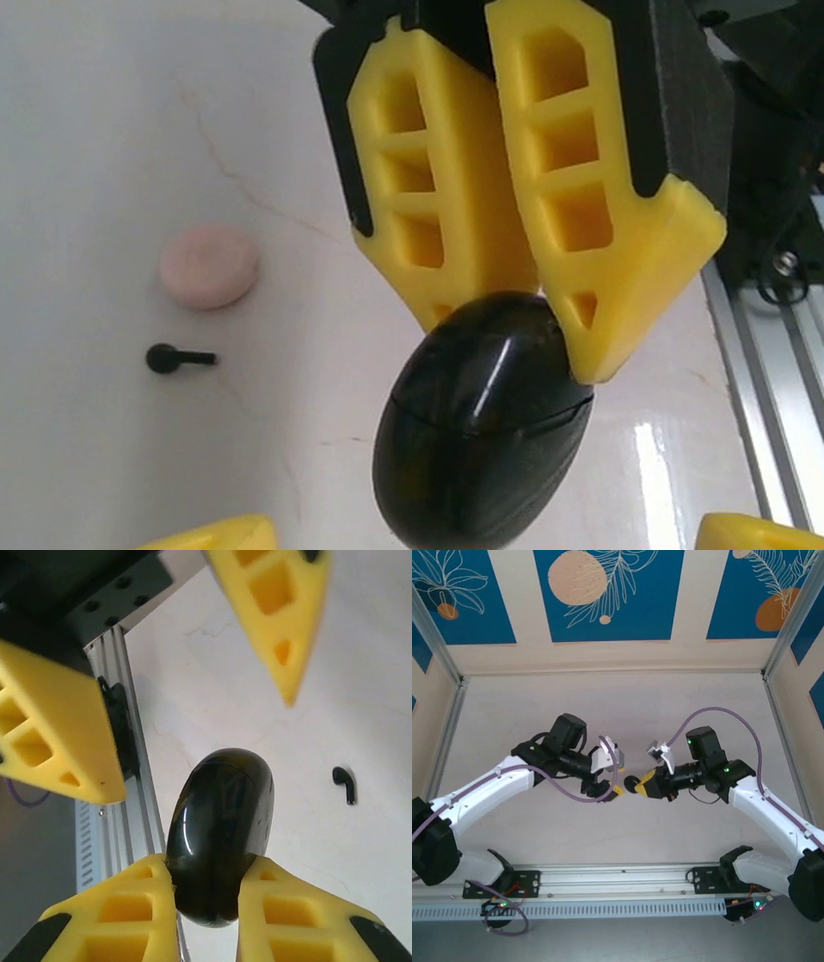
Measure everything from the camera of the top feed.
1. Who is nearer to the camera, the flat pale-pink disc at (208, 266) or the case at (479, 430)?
The case
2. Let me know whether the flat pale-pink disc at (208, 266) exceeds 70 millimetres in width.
No
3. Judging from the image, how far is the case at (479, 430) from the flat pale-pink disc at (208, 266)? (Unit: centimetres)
Around 27.7 centimetres
